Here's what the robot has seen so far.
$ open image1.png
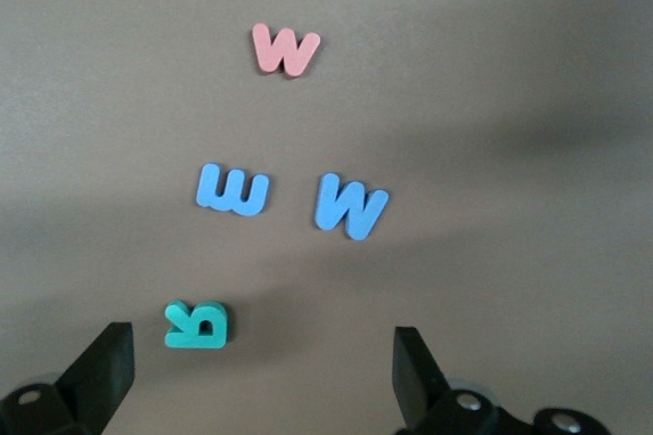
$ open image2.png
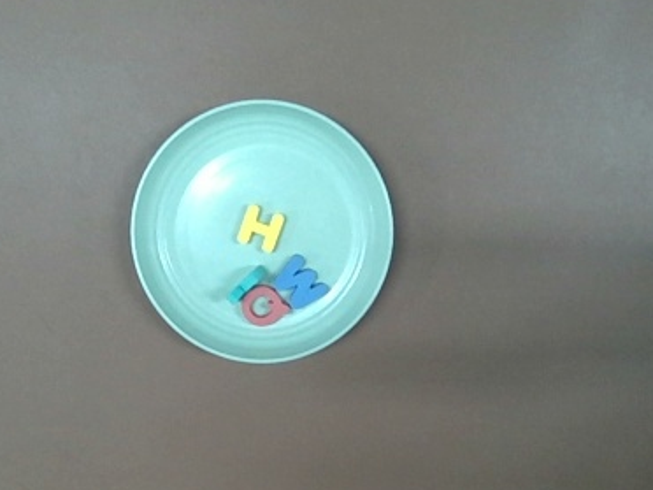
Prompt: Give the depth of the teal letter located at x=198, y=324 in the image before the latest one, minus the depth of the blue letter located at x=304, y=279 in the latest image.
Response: -293 millimetres

